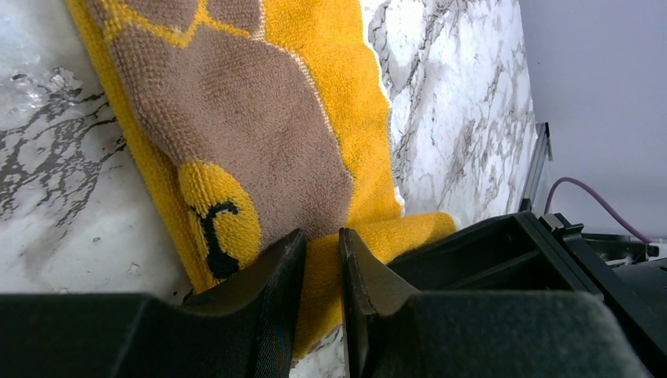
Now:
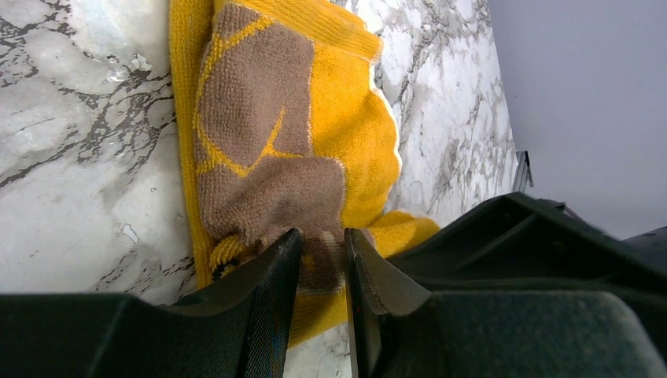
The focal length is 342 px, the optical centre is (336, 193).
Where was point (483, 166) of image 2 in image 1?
[500, 145]
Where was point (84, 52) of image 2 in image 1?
out of view
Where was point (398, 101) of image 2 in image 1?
[407, 86]
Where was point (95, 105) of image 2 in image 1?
[2, 145]
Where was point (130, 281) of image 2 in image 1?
hidden
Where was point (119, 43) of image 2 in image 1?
[30, 56]
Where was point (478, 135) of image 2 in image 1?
[496, 111]
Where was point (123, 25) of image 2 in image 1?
[33, 30]
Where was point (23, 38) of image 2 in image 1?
out of view
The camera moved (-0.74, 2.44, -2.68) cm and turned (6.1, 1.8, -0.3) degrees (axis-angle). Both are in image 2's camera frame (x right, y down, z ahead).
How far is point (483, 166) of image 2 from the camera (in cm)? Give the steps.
In image 1: (500, 145)
Lens distortion: small
With the camera's turn undone = (500, 145) rotated by (-6.1, -1.8, 0.3) degrees = (486, 183)
Parallax in y = 183 - 166 = 17 px
Pixels from centre = 183 - 193 = -10 px
Depth = (focal length * move down - pixels from centre * move ahead) / parallax = (342 * 2.44 - (-10) * (-2.68)) / 17 = (834.48 - 26.8) / 17 = 807.68 / 17 = 47.5 cm
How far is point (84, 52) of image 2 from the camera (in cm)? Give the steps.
In image 1: out of view, so can't triangulate
Estimated depth ~ 10.5 cm
